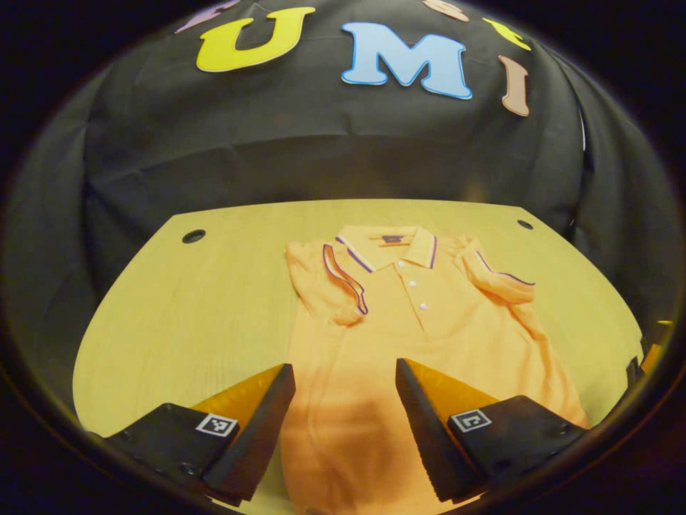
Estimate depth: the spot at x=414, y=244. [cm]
It's 40.0 cm away.
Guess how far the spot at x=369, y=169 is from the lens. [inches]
That's 23.4 in.
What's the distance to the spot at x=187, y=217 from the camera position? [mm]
I'd estimate 515 mm.
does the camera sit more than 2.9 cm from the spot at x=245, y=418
Yes
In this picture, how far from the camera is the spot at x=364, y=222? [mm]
Roughly 491 mm.
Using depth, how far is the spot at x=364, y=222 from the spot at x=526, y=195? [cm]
I get 70.1 cm.
